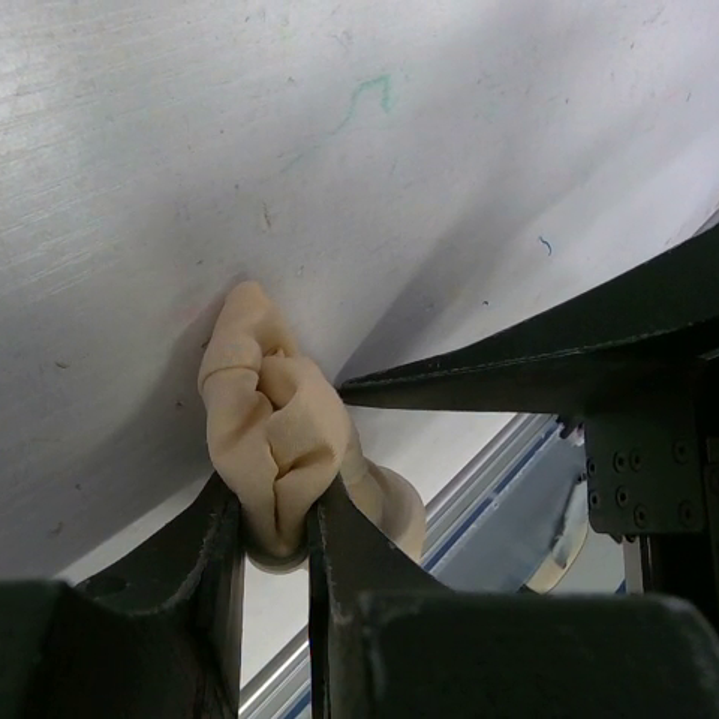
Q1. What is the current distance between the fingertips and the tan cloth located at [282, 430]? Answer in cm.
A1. 4.0 cm

